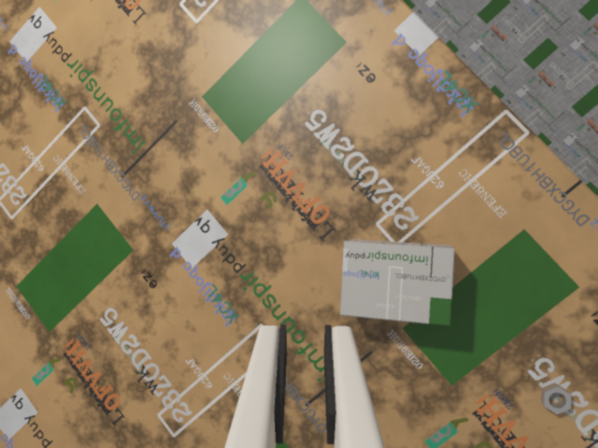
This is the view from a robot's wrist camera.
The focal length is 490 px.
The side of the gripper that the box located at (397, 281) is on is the right.
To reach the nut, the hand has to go right.
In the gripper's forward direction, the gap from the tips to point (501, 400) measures 17.7 cm.
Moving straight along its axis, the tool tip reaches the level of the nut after 16.5 cm.
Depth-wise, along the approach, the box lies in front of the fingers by 20.3 cm.
